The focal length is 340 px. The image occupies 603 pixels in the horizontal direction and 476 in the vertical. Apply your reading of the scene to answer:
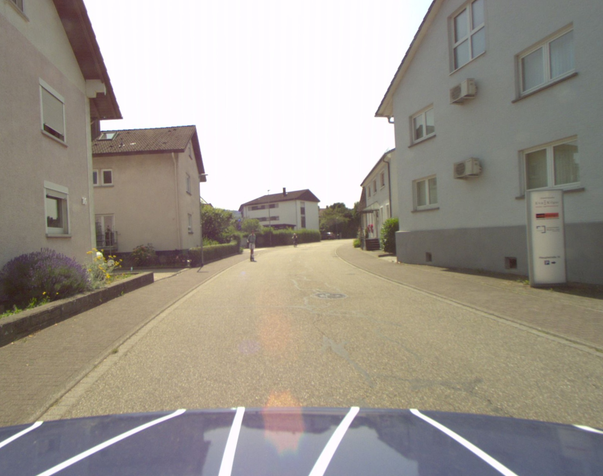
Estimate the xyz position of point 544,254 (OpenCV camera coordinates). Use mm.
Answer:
(5464, 382, 9043)

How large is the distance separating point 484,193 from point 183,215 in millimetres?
14969

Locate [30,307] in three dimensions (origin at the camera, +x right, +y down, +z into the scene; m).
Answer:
(-5.20, 1.34, 5.61)

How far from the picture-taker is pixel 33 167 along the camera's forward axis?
710cm

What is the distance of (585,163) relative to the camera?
30.4 feet

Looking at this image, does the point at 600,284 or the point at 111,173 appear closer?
the point at 600,284

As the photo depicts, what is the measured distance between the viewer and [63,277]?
6218 mm

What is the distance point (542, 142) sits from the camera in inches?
401

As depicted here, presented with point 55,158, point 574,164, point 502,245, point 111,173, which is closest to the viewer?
point 55,158

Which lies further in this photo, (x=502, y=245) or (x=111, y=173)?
(x=111, y=173)

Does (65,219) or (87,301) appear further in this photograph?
(65,219)

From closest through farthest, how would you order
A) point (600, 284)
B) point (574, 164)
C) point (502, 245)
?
point (600, 284)
point (574, 164)
point (502, 245)

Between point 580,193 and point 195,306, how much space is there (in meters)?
9.73

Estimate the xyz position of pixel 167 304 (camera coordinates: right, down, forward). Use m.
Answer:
(-3.40, 1.66, 7.93)

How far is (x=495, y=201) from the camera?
11.6m

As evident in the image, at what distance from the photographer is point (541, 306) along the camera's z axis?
8.12m

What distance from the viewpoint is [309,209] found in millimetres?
78615

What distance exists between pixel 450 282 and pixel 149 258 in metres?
13.3

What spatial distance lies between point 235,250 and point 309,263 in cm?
873

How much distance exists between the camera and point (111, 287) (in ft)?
27.8

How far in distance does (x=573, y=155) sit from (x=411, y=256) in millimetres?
6587

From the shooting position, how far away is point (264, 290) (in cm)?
1047

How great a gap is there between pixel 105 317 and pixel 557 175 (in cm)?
1165
